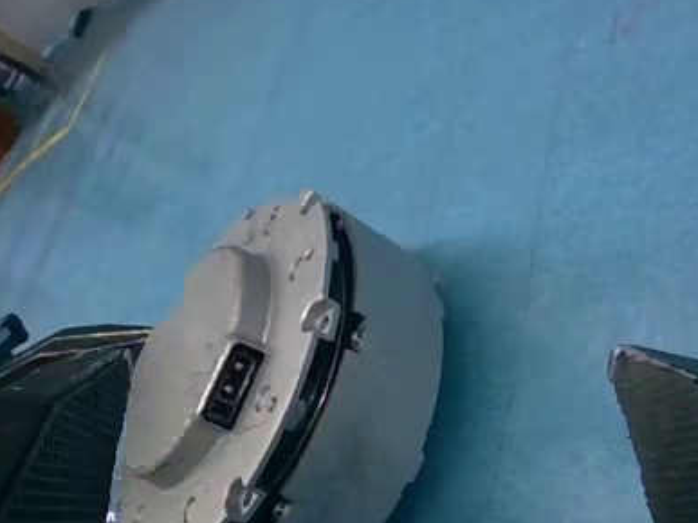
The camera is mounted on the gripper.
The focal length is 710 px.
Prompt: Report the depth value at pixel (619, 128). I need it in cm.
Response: Depth: 16.7 cm.

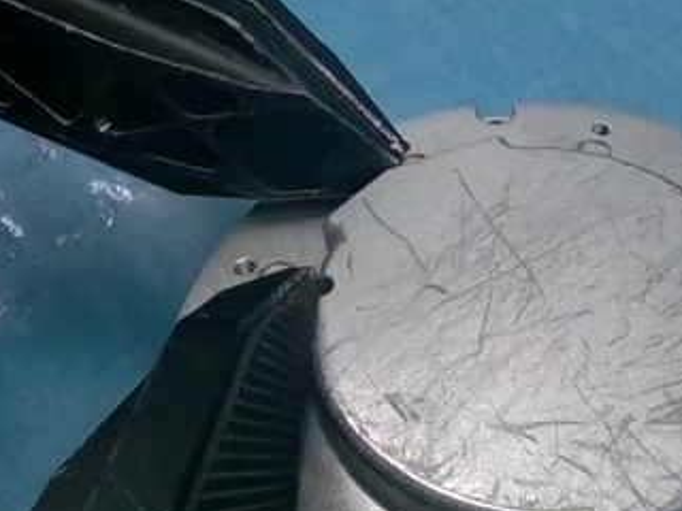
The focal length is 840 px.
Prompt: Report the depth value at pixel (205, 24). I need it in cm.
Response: Depth: 10.9 cm.

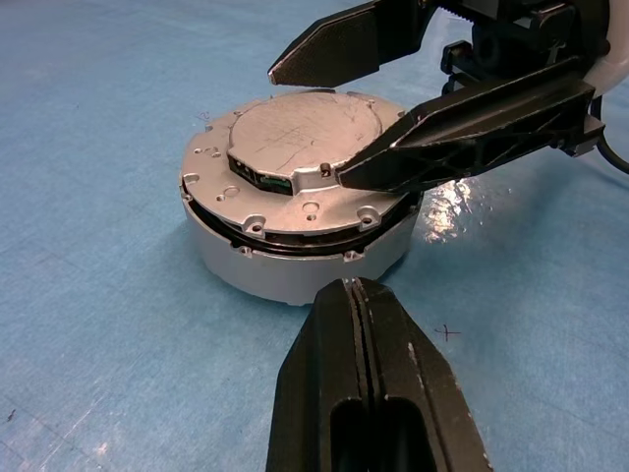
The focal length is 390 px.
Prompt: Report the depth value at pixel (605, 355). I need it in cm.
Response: Depth: 14.6 cm.

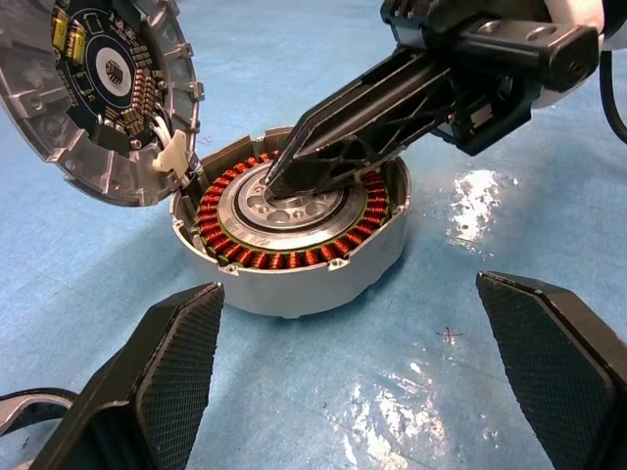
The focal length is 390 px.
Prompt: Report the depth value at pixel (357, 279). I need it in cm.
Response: Depth: 13.8 cm.

